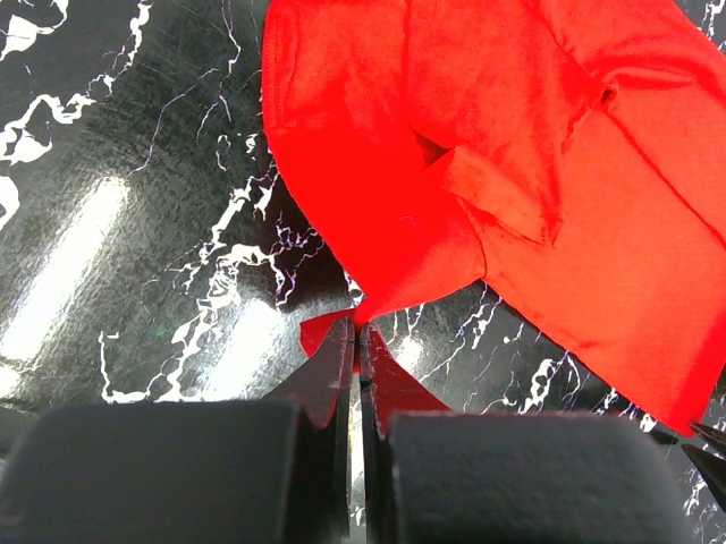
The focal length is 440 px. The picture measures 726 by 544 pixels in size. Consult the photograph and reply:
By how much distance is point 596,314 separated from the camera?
0.429 metres

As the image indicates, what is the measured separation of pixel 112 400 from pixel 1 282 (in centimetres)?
9.5

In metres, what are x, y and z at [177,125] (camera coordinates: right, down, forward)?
(-0.118, -0.095, 0.277)

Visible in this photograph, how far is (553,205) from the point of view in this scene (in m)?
0.389

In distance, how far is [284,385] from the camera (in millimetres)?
89

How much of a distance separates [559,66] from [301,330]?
1.003ft

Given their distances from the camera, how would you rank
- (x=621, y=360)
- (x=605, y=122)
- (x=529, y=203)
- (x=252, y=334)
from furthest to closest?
1. (x=621, y=360)
2. (x=605, y=122)
3. (x=529, y=203)
4. (x=252, y=334)

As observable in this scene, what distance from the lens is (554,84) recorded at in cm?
37.0

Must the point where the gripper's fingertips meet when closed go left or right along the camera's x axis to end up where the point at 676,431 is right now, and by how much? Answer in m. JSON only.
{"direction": "right", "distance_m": 0.025}

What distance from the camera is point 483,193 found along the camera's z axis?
34.5 centimetres

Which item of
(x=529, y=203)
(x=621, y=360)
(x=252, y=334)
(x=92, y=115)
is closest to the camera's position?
(x=92, y=115)

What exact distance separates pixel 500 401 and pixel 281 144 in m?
0.290

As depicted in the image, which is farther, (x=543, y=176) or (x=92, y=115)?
(x=543, y=176)

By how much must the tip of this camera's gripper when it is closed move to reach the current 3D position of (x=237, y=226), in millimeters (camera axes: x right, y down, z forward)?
(-84, -53, 149)

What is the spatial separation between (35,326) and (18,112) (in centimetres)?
12.4

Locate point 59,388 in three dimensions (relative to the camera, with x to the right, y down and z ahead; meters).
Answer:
(-0.189, 0.069, 0.271)

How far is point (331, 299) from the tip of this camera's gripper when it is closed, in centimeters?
18.2

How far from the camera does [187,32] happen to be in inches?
10.76

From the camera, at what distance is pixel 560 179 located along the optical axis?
39.0 centimetres

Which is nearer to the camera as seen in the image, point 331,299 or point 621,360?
point 331,299

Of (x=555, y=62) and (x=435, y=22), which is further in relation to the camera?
(x=555, y=62)

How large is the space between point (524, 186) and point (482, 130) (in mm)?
60

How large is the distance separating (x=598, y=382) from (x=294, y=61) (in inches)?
16.09

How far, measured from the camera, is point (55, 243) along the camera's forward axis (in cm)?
26.1

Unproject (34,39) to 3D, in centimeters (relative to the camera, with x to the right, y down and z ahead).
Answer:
(-18.5, -13.3, 24.6)

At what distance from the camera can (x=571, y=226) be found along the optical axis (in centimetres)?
40.4

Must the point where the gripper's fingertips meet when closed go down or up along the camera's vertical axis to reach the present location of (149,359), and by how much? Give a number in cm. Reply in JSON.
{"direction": "down", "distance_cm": 3.6}
